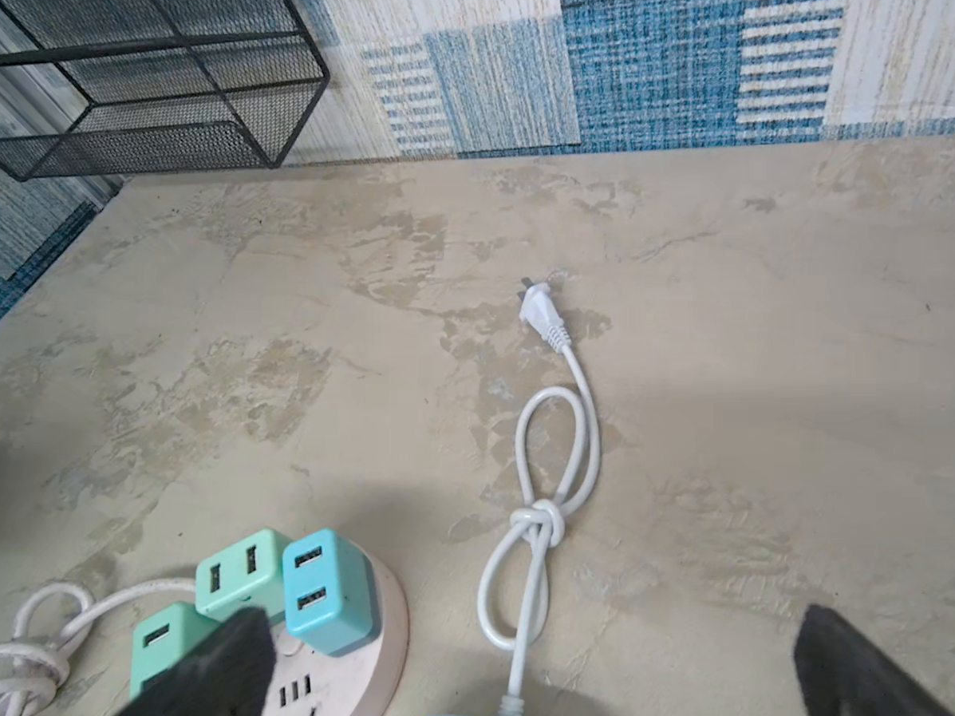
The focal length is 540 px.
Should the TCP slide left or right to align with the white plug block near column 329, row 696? Left
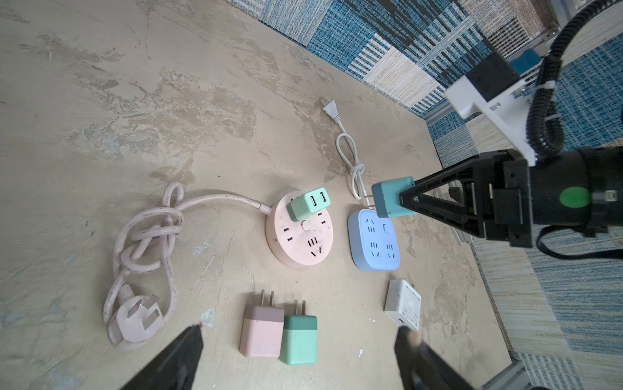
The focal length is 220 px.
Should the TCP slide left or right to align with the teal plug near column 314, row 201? Right
